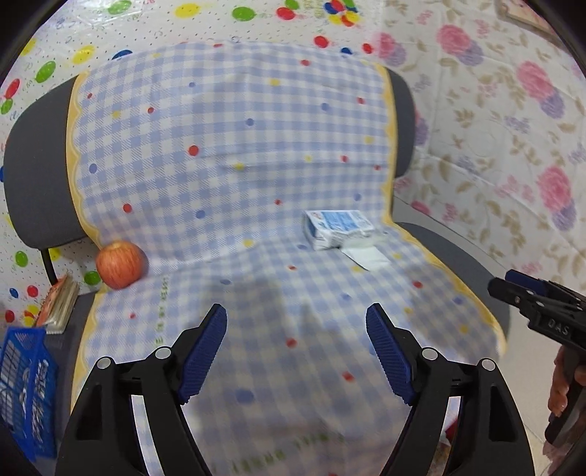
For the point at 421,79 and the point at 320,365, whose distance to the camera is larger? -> The point at 421,79 is the farther one.
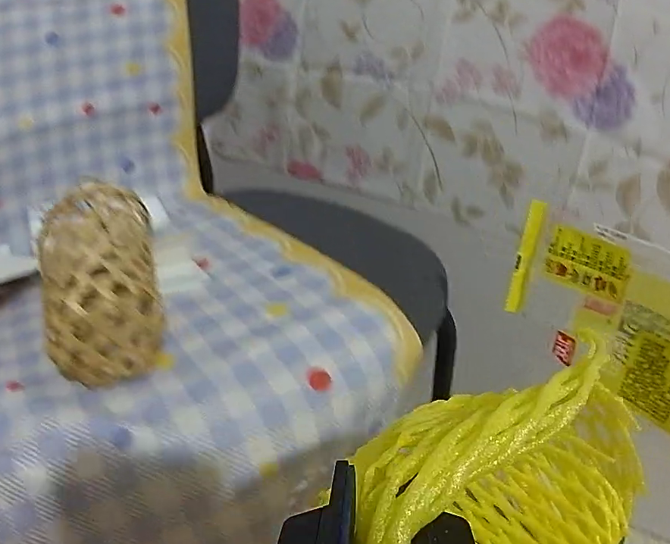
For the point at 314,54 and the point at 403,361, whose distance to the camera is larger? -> The point at 314,54 is the farther one.
